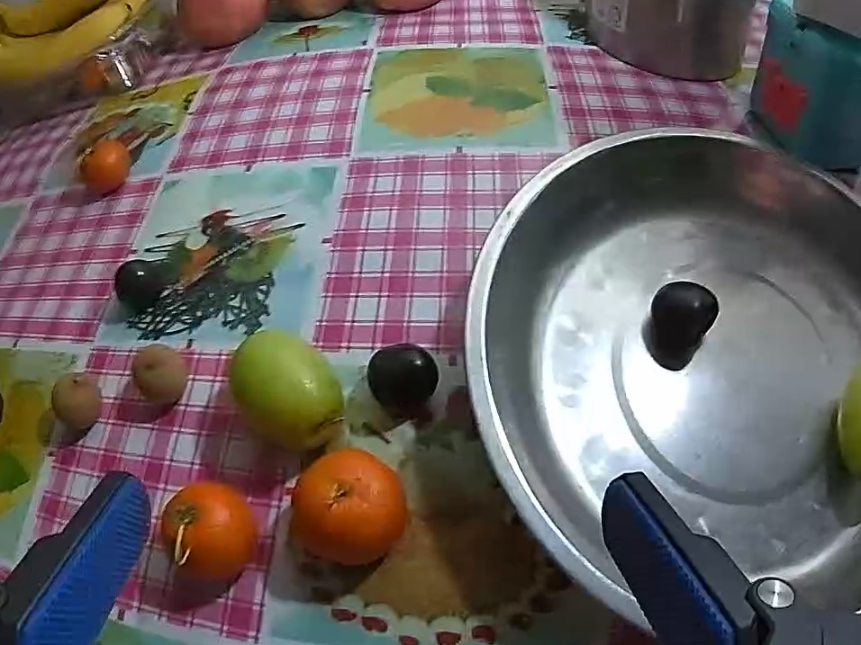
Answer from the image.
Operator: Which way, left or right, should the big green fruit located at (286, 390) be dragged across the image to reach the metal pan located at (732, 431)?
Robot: right
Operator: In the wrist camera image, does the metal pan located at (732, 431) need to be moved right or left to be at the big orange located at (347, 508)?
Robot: left
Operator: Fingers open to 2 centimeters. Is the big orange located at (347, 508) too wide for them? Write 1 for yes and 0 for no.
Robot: 1
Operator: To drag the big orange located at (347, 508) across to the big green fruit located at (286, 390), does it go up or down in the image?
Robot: up
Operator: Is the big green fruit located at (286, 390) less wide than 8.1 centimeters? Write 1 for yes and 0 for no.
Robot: 1
